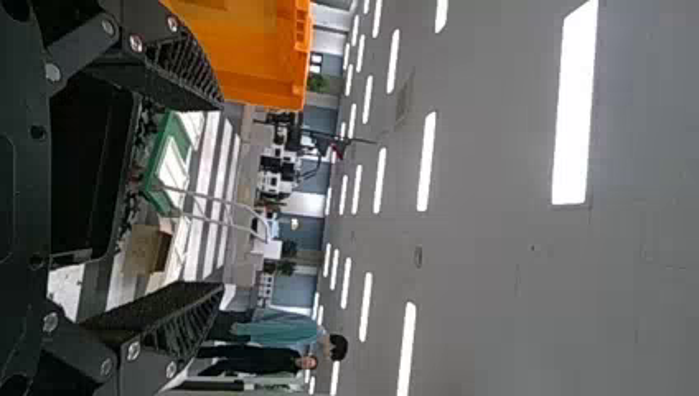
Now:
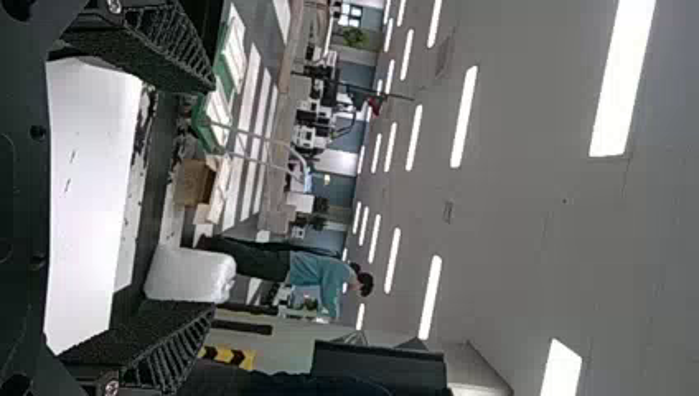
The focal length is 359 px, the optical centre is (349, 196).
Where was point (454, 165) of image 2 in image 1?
[421, 210]
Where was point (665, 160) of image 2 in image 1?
[624, 210]
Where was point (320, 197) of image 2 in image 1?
[288, 241]
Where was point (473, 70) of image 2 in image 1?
[432, 116]
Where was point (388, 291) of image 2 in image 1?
[363, 339]
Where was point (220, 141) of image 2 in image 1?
[175, 203]
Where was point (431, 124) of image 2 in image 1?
[395, 168]
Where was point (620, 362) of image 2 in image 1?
out of view
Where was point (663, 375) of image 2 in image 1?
out of view
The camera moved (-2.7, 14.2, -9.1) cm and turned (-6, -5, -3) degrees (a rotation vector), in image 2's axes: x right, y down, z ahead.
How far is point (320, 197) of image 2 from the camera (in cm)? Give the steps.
In image 1: (288, 241)
Lens distortion: small
With the camera's turn undone = (288, 241) rotated by (6, 5, 3) degrees = (319, 201)
Disparity in y = 201 - 197 = 4 px, too small to triangulate
Estimated depth ≈ 1154.7 cm
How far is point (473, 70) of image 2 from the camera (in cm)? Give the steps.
In image 1: (432, 116)
Lens distortion: small
With the camera's turn undone = (432, 116) rotated by (6, 5, 3) degrees = (474, 78)
Disparity in y = 78 - 70 = 8 px, too small to triangulate
Estimated depth ≈ 445.0 cm
